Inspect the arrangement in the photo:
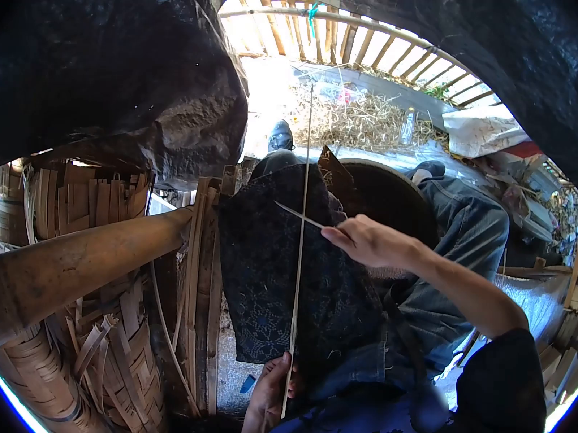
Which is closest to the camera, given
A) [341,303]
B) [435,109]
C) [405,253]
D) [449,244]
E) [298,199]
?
[405,253]

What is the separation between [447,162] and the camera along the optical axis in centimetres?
87.1

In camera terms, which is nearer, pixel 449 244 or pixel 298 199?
pixel 298 199

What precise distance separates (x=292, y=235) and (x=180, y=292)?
0.361 meters

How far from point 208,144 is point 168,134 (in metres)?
0.141

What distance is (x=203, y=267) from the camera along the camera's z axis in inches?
17.93

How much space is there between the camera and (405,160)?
868 millimetres

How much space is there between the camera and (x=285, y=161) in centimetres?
38.4

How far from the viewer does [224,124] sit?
556 mm

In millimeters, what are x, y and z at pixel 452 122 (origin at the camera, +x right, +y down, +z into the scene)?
(764, -433, 757)

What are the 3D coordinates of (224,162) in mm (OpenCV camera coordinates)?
(-212, -176, 694)

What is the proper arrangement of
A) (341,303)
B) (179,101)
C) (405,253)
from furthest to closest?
1. (179,101)
2. (341,303)
3. (405,253)

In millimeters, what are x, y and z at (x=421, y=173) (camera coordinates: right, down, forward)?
(469, -149, 670)

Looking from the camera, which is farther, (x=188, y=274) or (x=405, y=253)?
(x=188, y=274)

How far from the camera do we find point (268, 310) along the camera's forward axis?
31.8 cm

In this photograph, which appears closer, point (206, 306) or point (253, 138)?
point (206, 306)

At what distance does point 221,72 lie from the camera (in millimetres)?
370

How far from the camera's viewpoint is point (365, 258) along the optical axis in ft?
0.992

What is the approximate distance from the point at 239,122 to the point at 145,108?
261mm

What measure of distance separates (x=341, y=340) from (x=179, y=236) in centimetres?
34.6

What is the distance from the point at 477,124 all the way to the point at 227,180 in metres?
1.016

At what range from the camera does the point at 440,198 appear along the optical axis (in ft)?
1.775

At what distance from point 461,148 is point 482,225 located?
70.7 cm
